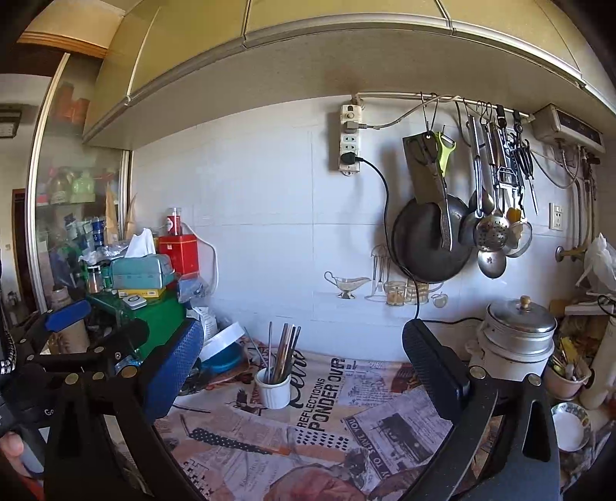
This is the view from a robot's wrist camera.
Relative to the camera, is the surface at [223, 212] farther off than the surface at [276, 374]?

Yep.

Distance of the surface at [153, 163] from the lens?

Looks like 82.8 centimetres.

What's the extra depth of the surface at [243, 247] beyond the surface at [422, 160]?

26.6 centimetres.

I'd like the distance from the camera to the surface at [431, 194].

It's 48.7 centimetres away.

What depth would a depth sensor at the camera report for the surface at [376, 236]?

Maybe 62.7 centimetres.

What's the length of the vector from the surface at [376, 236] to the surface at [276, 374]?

Roughly 46.3 centimetres in a straight line.

